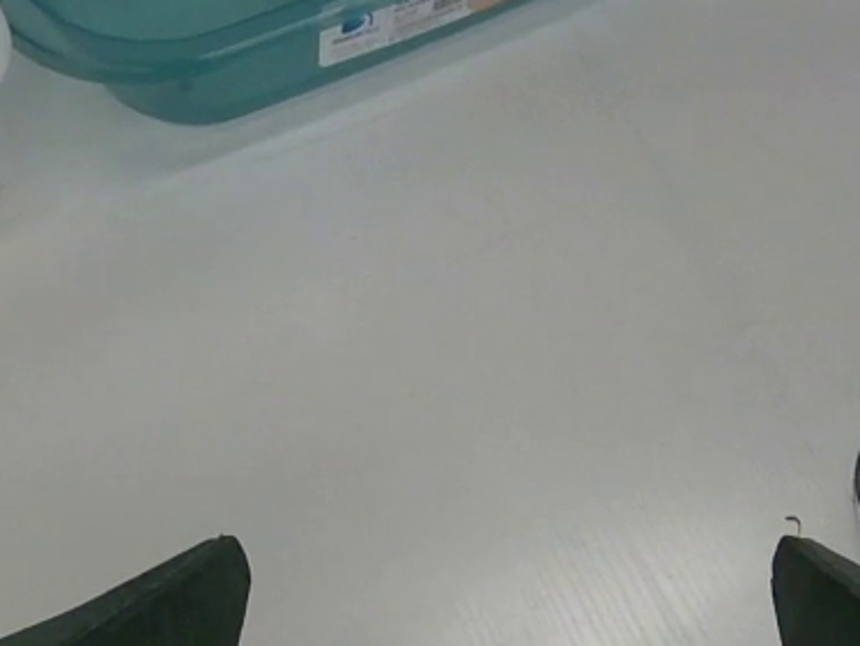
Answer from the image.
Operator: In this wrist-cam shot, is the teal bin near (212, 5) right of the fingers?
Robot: nope
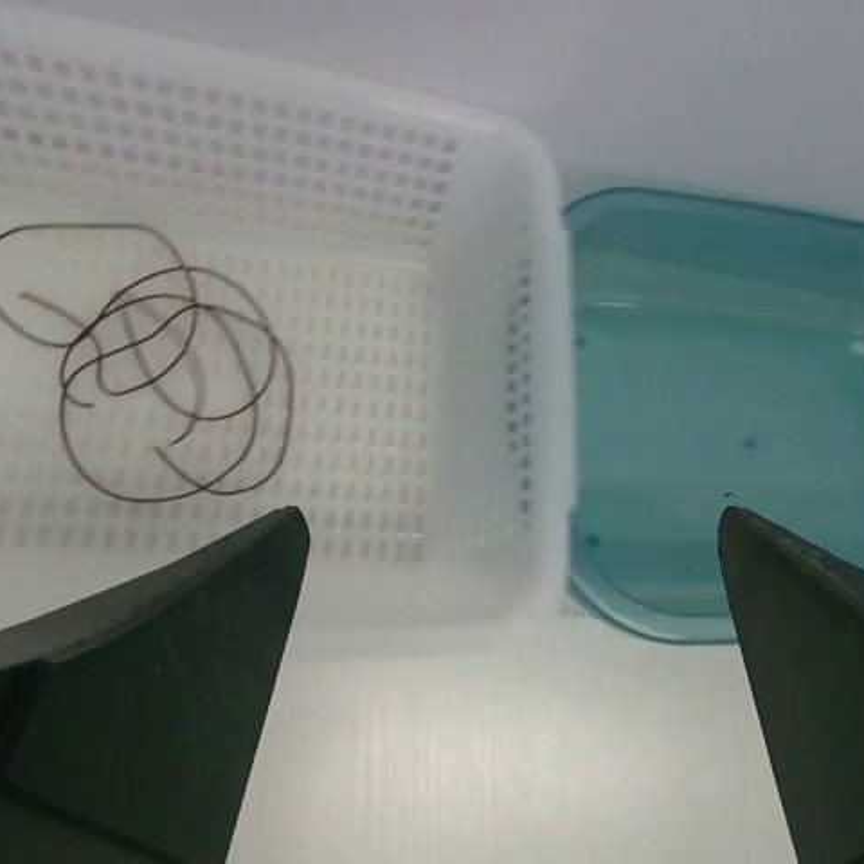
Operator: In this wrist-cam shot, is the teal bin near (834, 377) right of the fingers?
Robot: yep
